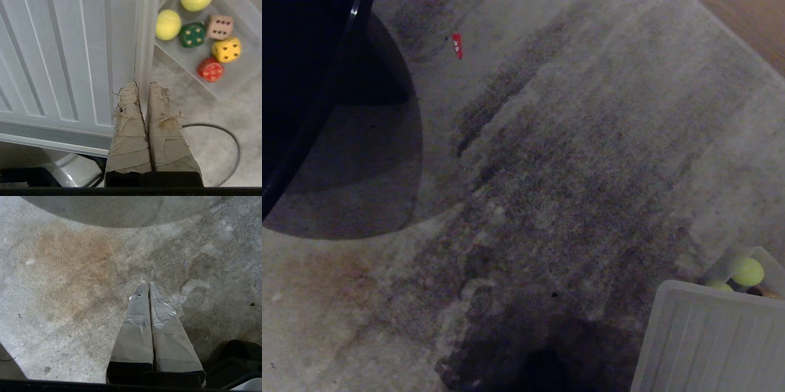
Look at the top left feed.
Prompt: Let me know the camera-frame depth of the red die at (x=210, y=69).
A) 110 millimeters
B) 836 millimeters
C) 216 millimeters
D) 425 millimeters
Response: D

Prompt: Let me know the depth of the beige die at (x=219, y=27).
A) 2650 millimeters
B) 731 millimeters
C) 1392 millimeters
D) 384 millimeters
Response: D

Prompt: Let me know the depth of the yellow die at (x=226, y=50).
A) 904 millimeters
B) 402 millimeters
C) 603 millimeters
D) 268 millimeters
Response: B

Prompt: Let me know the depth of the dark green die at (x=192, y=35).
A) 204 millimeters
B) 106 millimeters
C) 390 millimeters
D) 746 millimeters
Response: C

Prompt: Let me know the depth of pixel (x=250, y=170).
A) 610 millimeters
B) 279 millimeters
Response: A

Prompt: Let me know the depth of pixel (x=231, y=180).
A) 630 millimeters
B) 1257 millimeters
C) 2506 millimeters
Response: A

